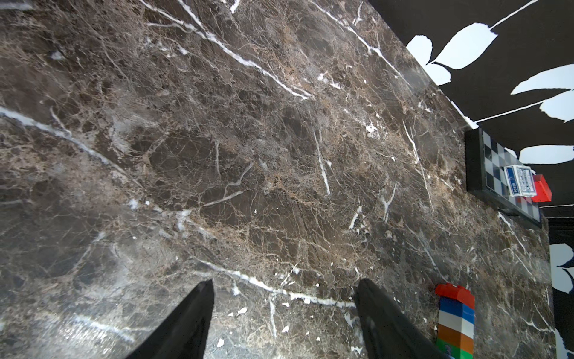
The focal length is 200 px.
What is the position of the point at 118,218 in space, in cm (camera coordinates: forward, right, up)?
(17.5, -14.2, -3.6)

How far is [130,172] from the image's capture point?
18.5 centimetres

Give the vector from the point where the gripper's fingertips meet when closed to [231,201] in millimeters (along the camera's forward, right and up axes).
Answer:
(124, -55, 22)

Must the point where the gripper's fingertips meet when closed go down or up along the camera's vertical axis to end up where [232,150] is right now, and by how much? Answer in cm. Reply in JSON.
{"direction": "up", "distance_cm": 7.6}

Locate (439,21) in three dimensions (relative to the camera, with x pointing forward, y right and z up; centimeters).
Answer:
(40.8, 32.2, 29.1)

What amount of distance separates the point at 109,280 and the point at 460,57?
26.80 inches

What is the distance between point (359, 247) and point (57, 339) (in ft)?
1.005

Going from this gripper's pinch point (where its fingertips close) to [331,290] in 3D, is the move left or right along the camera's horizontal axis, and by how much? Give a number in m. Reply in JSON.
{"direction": "right", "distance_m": 0.061}

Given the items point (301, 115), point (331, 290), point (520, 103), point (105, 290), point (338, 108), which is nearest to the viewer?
point (105, 290)

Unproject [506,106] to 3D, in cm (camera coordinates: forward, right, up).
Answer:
(47.1, 52.8, 14.7)

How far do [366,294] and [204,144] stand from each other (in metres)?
0.195

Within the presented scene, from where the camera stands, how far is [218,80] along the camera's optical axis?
0.239 metres

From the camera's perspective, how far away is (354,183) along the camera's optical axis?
0.302 metres

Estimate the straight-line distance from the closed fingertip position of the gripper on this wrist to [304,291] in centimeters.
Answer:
16.4

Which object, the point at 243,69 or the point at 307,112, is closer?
the point at 243,69

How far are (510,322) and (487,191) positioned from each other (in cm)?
25.6

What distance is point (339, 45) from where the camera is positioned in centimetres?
34.5

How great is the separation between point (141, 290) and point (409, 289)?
35.4 centimetres

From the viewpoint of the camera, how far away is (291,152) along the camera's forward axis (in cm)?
26.4

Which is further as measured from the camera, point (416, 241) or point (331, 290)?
point (416, 241)

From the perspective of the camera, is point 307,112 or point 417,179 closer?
point 307,112

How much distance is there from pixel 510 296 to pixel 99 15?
81.9 centimetres

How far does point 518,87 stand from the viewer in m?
0.433

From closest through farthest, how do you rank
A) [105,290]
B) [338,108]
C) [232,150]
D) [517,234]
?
[105,290] < [232,150] < [338,108] < [517,234]

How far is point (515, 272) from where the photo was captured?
46.6cm

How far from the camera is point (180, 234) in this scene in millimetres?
193

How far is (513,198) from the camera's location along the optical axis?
46.1cm
